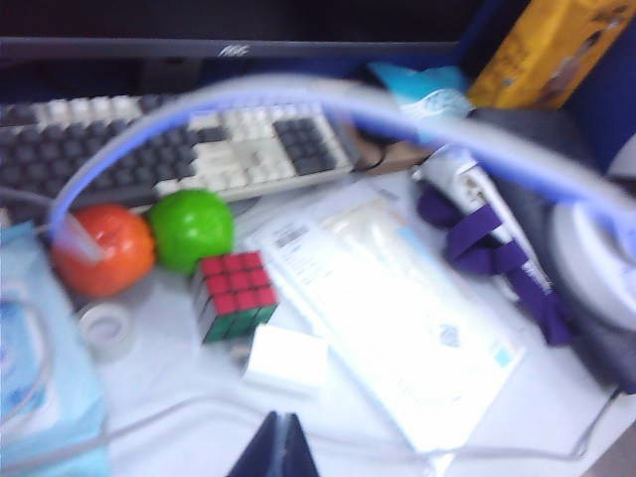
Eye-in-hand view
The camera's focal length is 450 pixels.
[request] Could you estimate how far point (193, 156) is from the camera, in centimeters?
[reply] 47.5 cm.
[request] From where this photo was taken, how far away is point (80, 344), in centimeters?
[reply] I'd estimate 33.3 cm.
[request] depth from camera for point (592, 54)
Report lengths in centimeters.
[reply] Close to 71.2 cm.
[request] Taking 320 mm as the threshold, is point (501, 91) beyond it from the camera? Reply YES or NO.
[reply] YES.
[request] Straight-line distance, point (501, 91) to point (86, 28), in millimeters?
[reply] They're about 617 mm apart.
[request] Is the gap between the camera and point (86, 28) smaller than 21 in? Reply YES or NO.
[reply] YES.
